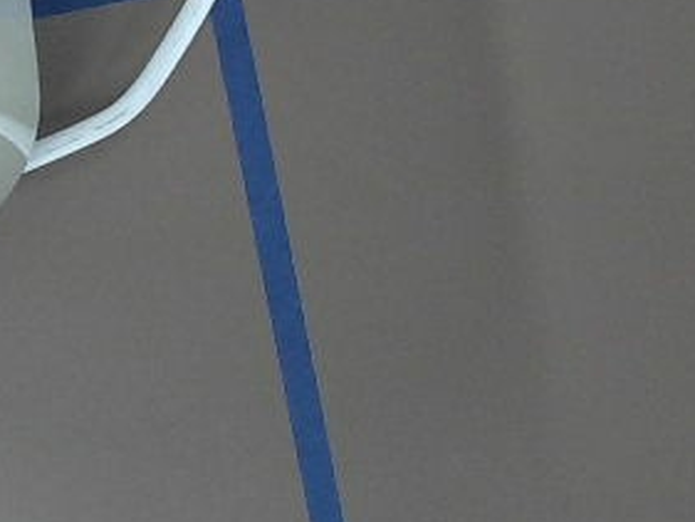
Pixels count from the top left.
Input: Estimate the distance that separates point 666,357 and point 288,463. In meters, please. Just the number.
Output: 0.12
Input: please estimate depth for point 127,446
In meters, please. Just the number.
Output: 0.35
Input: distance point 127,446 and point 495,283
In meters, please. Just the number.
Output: 0.12
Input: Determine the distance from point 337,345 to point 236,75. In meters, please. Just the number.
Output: 0.09
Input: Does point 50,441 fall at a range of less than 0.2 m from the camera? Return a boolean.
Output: false
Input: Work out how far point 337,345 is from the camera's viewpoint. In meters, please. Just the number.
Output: 0.35
